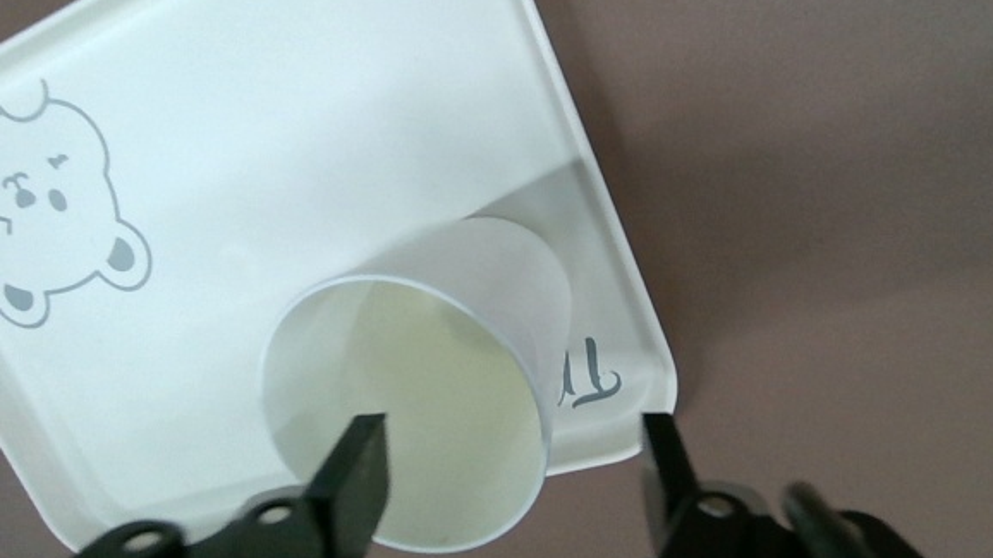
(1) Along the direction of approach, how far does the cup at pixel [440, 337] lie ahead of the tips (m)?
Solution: 0.06
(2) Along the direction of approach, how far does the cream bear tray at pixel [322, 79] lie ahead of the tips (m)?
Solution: 0.07
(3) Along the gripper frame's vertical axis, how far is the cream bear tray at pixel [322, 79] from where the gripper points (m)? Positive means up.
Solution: 0.09
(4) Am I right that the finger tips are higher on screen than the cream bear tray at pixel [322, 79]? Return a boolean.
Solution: False
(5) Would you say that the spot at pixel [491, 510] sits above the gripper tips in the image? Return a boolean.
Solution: False
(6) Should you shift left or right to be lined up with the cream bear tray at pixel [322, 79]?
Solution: left
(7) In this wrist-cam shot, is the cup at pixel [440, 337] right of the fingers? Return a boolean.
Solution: False
